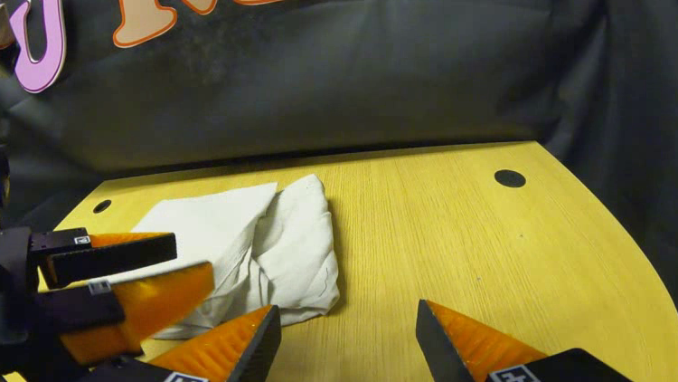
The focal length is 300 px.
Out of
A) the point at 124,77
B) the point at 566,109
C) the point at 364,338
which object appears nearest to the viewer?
the point at 364,338

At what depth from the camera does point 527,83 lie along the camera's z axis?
380 mm

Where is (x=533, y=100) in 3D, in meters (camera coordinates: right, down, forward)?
(0.345, -0.182, 0.401)

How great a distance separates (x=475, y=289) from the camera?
256 mm

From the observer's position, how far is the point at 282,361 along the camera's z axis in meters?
0.215

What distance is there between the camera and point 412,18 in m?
0.320

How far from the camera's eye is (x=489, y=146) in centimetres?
48.1

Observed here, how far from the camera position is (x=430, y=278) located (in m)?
0.278

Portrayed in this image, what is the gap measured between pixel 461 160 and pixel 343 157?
0.676 feet

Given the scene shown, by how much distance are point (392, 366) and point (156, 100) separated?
0.529 meters

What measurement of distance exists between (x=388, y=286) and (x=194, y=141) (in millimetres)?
421

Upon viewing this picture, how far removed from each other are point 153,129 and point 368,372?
53.0cm

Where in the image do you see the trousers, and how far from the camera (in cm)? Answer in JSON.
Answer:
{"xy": [270, 253], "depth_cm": 32.4}

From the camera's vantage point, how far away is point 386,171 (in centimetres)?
44.9

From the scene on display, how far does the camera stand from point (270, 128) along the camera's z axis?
0.452 meters

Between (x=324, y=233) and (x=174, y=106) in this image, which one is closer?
(x=324, y=233)

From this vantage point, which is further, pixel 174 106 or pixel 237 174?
pixel 237 174

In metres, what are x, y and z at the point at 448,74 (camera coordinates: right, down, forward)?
(0.163, -0.197, 0.375)
